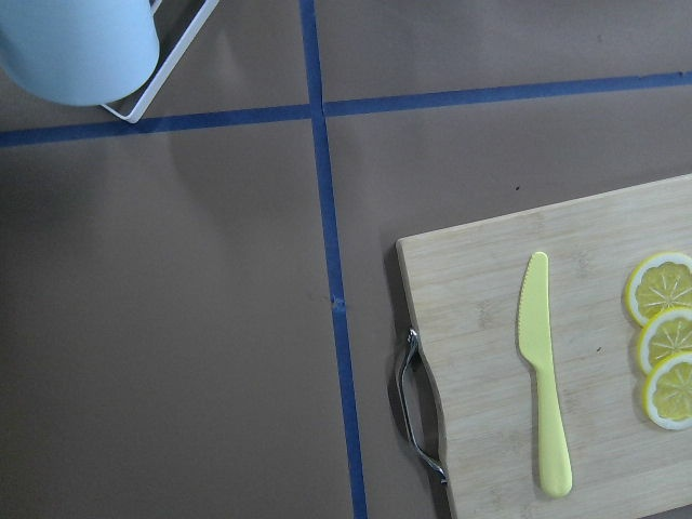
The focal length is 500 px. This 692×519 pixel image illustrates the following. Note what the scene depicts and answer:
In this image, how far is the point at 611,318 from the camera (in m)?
0.355

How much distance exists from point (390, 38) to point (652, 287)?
0.253m

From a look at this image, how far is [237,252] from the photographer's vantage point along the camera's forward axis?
346 millimetres

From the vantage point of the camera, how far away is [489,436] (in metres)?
0.354

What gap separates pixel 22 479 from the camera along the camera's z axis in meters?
0.342

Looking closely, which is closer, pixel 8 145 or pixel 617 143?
pixel 8 145

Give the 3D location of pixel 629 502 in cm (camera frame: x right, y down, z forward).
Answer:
(20.8, 17.6, 36.8)

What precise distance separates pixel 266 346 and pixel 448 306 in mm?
129

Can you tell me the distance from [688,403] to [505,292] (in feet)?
0.524

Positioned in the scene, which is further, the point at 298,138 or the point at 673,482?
the point at 673,482

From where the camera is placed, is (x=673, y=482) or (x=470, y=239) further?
(x=673, y=482)

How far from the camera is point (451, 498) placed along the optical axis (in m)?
0.356

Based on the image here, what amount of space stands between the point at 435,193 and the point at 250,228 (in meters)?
0.132

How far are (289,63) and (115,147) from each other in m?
0.130

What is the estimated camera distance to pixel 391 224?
35.3cm

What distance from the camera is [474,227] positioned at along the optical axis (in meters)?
0.345

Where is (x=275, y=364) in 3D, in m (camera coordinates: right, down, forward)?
(-0.050, 0.072, 0.352)

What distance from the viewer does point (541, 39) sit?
13.97 inches

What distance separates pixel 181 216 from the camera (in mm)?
342

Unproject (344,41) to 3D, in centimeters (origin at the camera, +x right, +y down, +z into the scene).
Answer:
(-0.1, -15.1, 34.5)

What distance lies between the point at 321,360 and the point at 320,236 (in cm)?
8.8
